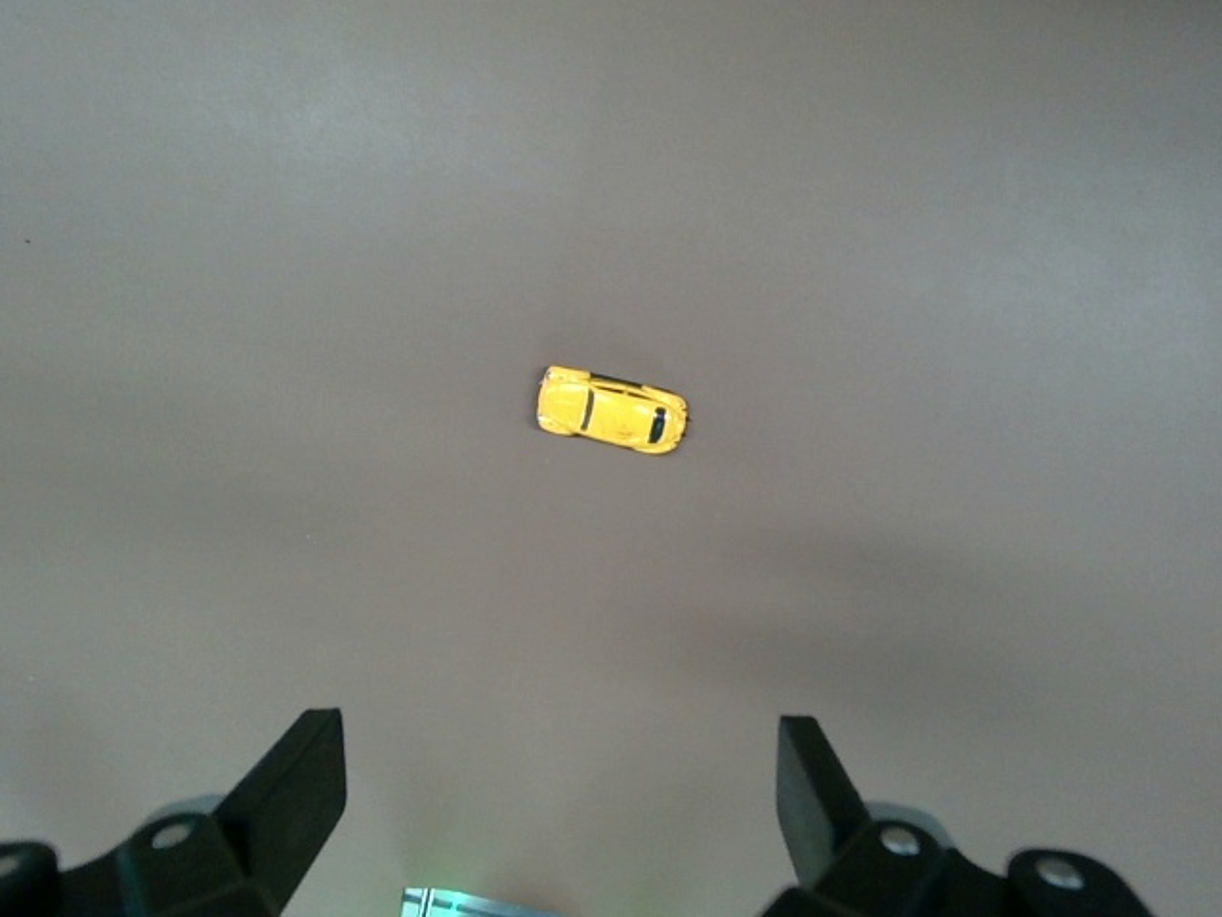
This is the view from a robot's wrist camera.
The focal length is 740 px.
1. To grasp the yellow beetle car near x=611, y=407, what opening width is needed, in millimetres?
Somewhere near 43 millimetres.
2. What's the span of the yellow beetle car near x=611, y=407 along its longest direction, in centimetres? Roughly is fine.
About 11 centimetres, I think.
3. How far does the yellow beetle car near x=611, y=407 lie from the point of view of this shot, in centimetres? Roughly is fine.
51 centimetres.
